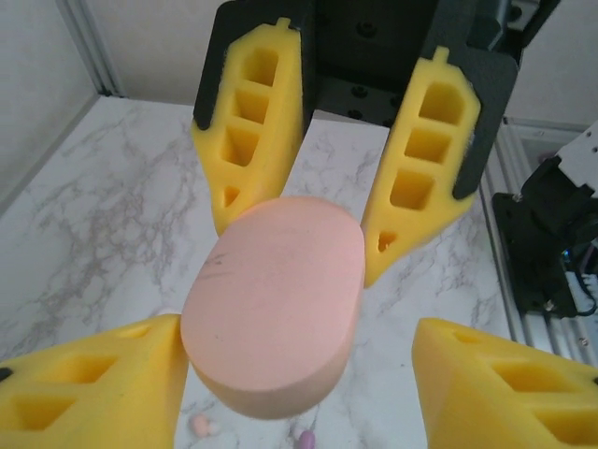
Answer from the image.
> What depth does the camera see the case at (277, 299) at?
The camera is 0.081 meters from the case at (277, 299).
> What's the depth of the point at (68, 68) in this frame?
Roughly 0.661 meters from the viewpoint.
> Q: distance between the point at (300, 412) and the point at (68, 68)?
Best guess: 0.789 meters.
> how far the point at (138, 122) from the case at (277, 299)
About 0.678 meters.
